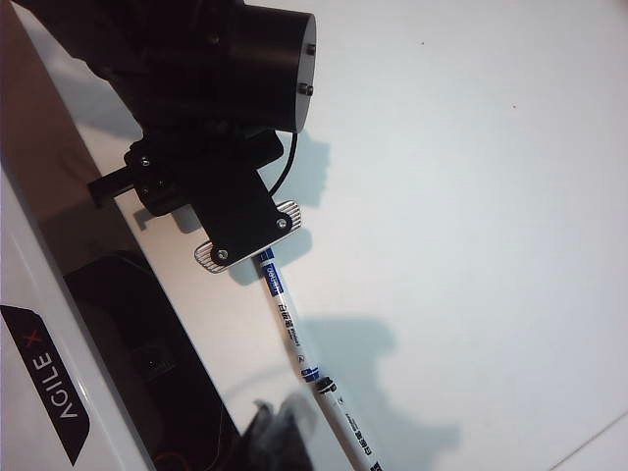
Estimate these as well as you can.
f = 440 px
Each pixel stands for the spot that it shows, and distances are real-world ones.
Tell me how far it is between the point at <456, 326> and the point at <39, 455>. A rough figure will do.
0.38 m

Tell me the distance from the camera to the point at <363, 318>. A rough figure will do.
0.42 m

Say which is nearer to the lens: the point at <39, 455> or the point at <556, 140>.
The point at <39, 455>

How far back from the lens is the point at <470, 394>? A rough figure will do.
0.41 m

Compute the depth of the point at <252, 168> in camera coordinates. A rough figure will do.
0.31 m

Estimate the camera's range to the point at <415, 75>. A rough figure will do.
0.47 m

